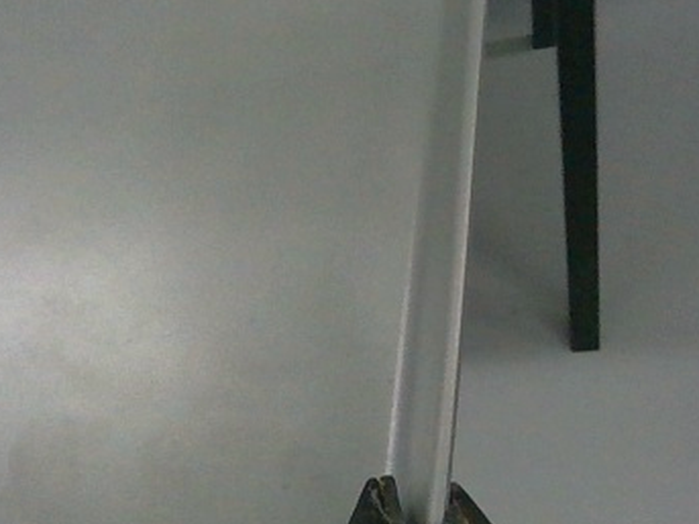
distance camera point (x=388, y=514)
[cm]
8.6
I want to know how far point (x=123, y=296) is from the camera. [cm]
12.2
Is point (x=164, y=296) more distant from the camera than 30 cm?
Nope.
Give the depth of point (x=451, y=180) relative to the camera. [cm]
12.1
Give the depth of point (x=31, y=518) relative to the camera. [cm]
11.0
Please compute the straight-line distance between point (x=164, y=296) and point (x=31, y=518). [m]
0.036
